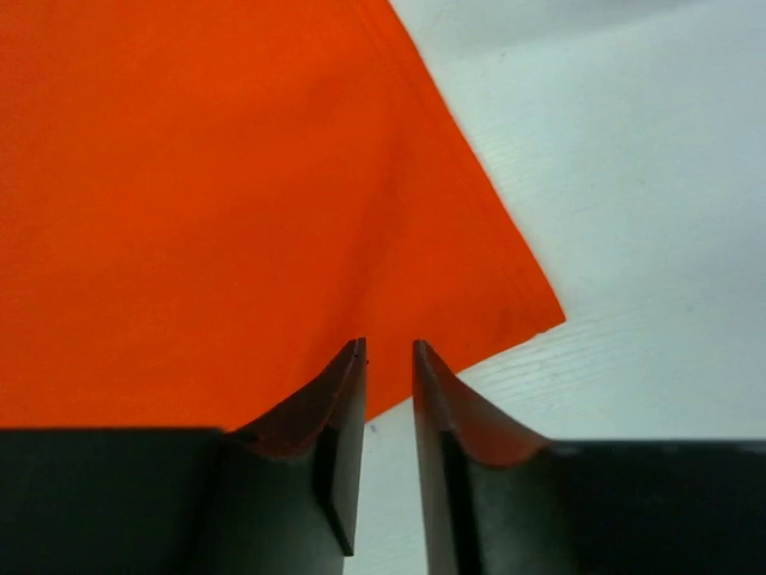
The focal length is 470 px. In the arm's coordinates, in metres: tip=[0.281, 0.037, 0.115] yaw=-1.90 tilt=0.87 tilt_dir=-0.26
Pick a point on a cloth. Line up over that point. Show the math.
Cloth: pixel (245, 188)
Going straight down, the gripper lands at: (405, 326)
Gap right in the picture ~ -0.087 m
Gap up in the picture ~ 0.074 m
Picture right, in the arm's axes = (cos(yaw), sin(yaw)) = (cos(-1.90), sin(-1.90)) = (-0.323, -0.946)
Picture up, in the arm's axes = (-sin(yaw), cos(yaw)) = (0.946, -0.323)
Move = gap right * picture right + gap up * picture up = -0.087 * (-0.323, -0.946) + 0.074 * (0.946, -0.323) = (0.098, 0.058) m
Goal = tip + move = (0.281, 0.037) + (0.098, 0.058) = (0.379, 0.095) m
Distance to move = sqrt(0.098**2 + 0.058**2) = 0.114 m
Already lined up (within 0.02 m)? 0.114 >= 0.02, so no
